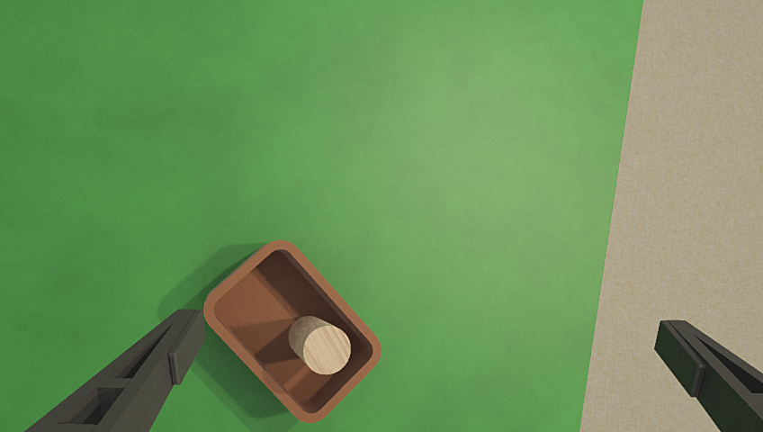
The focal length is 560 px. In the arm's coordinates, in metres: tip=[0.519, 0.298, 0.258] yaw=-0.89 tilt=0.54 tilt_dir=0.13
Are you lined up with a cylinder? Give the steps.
Cylinder: pixel (319, 345)
Where the gripper would land: (287, 286)
Gap right in the picture ≈ 0.010 m
Gap up in the picture ≈ -0.029 m
Picture right, in the arm's axes = (cos(yaw), sin(yaw)) = (cos(-0.89), sin(-0.89)) = (0.629, -0.777)
Picture up, in the arm's axes = (-sin(yaw), cos(yaw)) = (0.777, 0.629)
Move = gap right × picture right + gap up × picture up = 0.010 × (0.629, -0.777) + (-0.029) × (0.777, 0.629) = (-0.016, -0.026) m
Target = tip + move = (0.519, 0.298) + (-0.016, -0.026) = (0.503, 0.272) m
Distance to move = √((-0.016)² + (-0.026)²) = 0.031 m
Lined up (within 0.02 m)? 0.031 ≥ 0.02, so no
